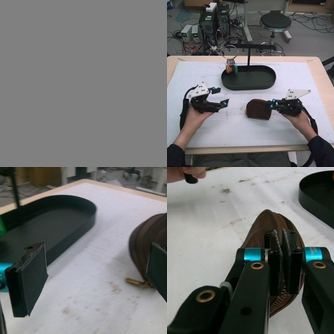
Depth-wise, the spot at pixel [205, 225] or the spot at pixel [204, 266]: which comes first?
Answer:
The spot at pixel [204, 266]
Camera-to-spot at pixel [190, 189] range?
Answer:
Approximately 424mm
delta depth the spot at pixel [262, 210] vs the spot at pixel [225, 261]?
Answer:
Approximately 82mm
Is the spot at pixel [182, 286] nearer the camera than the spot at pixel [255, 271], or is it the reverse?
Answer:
The spot at pixel [255, 271]
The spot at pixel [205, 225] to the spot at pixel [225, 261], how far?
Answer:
Approximately 108mm
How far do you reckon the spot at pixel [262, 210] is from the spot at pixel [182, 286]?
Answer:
Approximately 195mm
